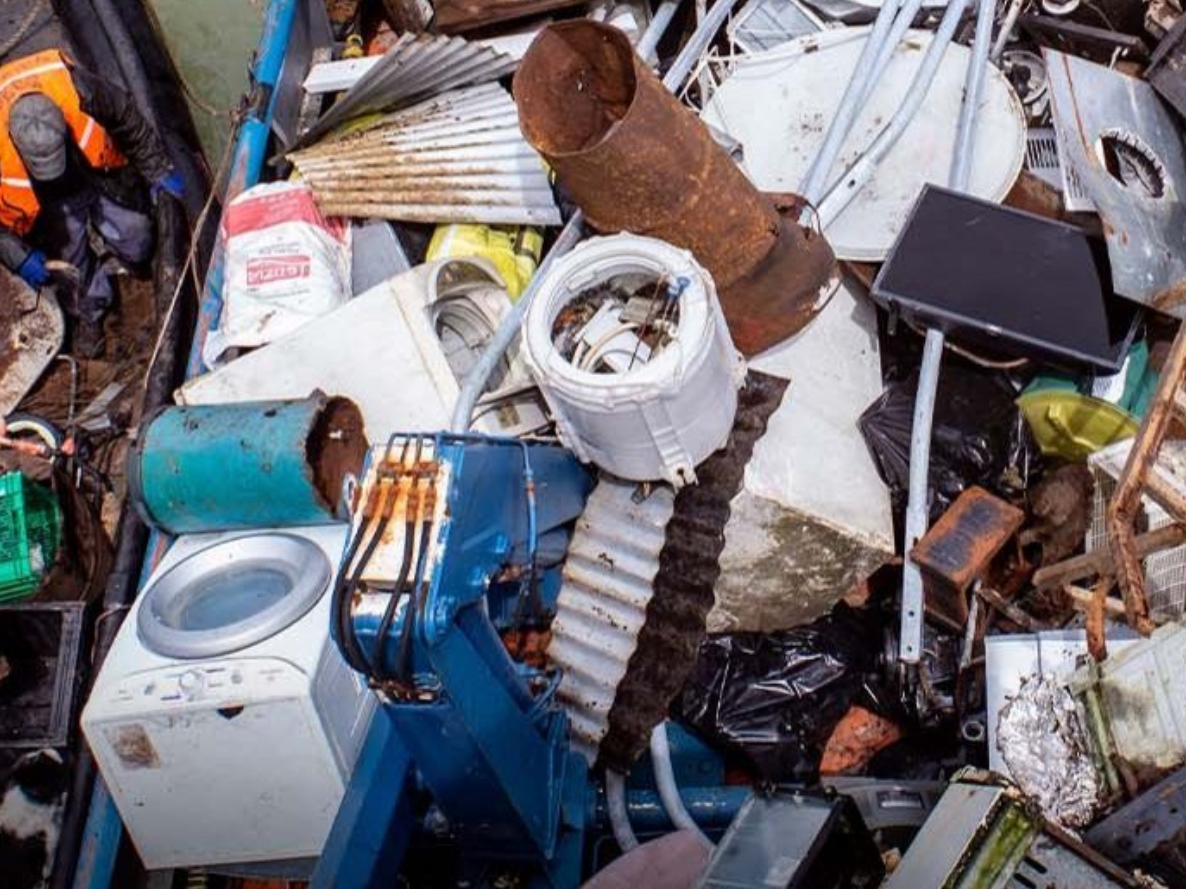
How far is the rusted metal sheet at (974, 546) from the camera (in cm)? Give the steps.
Opposite edges: (1005, 500), (930, 581)
True span ≈ 30.3 cm
Span in the image = √((1005 - 930)² + (581 - 500)²) = 110 px
Focal length ≈ 1660 px
Depth = focal length · true span / span in the image = 1660 · 30.3 / 110 = 457.3 cm
